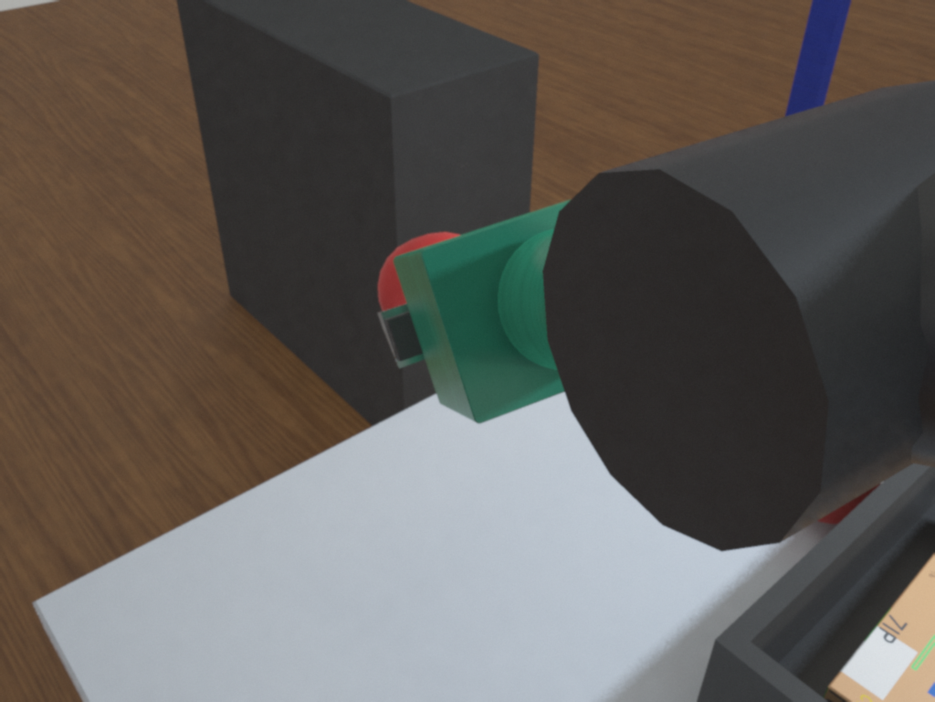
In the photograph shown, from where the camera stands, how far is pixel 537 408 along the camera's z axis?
28.06 inches

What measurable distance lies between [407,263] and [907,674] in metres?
0.35

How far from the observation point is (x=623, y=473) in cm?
17.0

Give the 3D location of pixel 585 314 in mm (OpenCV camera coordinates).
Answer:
(21, -7, 163)

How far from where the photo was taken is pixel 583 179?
275.4cm

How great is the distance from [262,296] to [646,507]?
1962 mm

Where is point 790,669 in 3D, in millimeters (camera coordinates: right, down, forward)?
(189, 187, 527)

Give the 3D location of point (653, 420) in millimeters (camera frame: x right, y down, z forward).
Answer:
(32, 12, 156)

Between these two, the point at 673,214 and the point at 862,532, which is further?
the point at 862,532

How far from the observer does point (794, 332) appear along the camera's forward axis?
0.399 ft

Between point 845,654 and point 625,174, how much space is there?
48.8cm

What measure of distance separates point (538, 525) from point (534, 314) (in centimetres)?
39.3

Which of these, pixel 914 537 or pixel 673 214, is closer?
pixel 673 214

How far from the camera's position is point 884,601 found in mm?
565

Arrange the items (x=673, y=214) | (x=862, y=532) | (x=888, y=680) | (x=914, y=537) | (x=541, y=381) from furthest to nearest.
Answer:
(x=914, y=537) > (x=862, y=532) > (x=888, y=680) > (x=541, y=381) > (x=673, y=214)

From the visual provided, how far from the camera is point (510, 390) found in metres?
0.28

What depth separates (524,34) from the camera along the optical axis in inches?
150.28

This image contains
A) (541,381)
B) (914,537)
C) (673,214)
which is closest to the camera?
(673,214)

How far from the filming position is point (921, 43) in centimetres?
377.8

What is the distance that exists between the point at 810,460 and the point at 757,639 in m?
0.38

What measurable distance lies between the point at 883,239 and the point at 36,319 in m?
2.29

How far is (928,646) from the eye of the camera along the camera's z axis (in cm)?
47.0

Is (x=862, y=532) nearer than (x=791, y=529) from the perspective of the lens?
No
